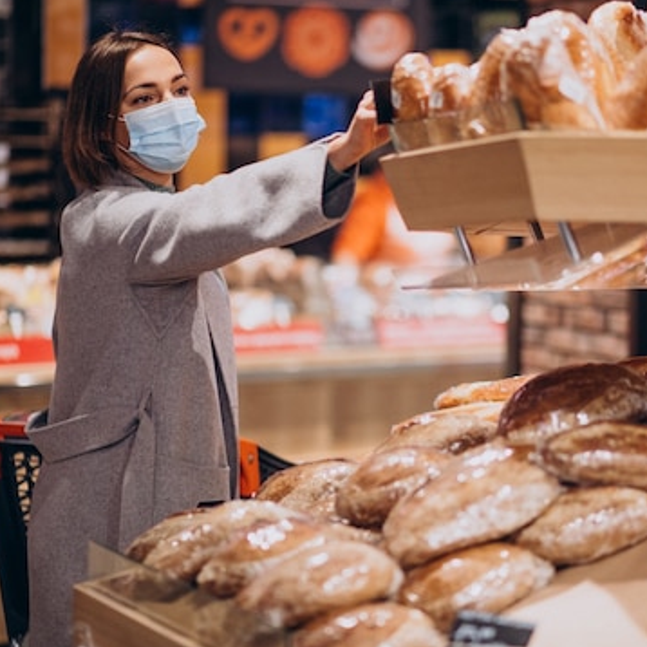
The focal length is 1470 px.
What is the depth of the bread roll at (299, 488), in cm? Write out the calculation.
Endpoints: (255, 498), (356, 463)
Physical size ≈ 16.9 cm
Size in pixels = sqrt((356 - 255)^2 + (498 - 463)^2) = 107 px
Depth = focal length * physical size / size in pixels = 1470 * 16.9 / 107 = 232.2 cm
